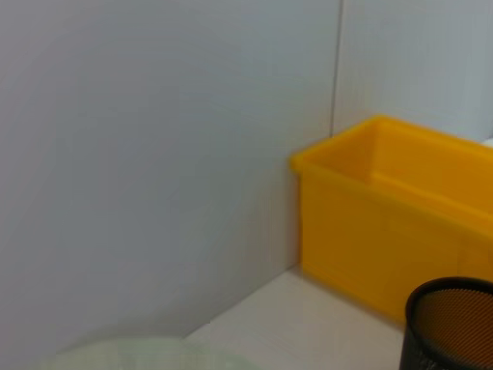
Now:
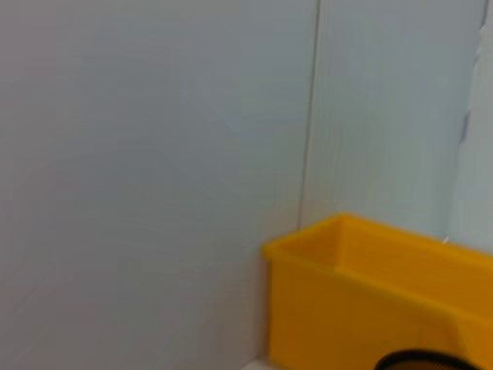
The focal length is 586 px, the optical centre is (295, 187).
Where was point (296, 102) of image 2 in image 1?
out of view
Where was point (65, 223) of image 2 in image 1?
[60, 152]
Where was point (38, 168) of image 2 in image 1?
[18, 94]
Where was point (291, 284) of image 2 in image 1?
[322, 198]
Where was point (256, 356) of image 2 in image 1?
[288, 267]
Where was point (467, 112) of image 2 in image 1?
out of view
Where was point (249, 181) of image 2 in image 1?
[271, 88]
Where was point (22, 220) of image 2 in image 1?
[9, 153]
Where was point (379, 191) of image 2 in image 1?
[423, 86]
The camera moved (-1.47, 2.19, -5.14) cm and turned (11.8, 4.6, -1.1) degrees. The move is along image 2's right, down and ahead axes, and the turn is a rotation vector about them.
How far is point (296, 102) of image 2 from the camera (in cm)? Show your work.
In image 1: out of view, so can't triangulate
Depth ≈ 53.0 cm
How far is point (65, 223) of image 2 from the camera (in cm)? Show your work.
In image 1: (60, 152)
Lens distortion: small
With the camera's turn undone = (60, 152) rotated by (-11.8, -4.6, 1.1) degrees = (1, 269)
Disparity in x = 1 − 65 = -64 px
Pixels from centre = 1 − 295 = -294 px
Depth = (focal length × move right − pixels from centre × move ahead) / disparity = (586 × (-1.47) − (-294) × (-5.14)) / (-64) = (-861.42 − 1511.16) / (-64) = -2372.58 / (-64) = 37.1 cm
